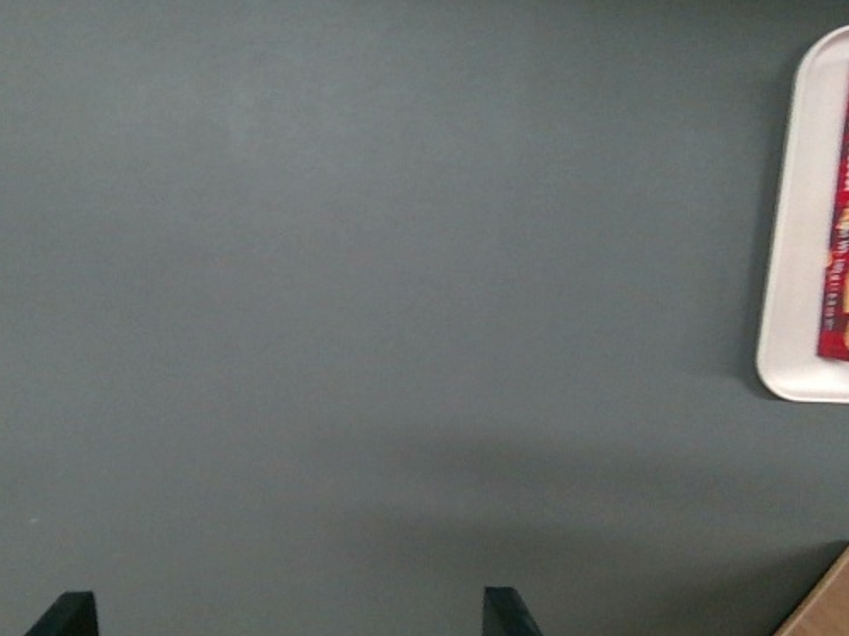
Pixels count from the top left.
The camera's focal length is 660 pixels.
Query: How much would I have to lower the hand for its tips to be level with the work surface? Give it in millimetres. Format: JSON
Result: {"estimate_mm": 384}
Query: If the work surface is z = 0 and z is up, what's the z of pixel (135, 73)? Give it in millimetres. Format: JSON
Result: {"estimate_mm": 0}
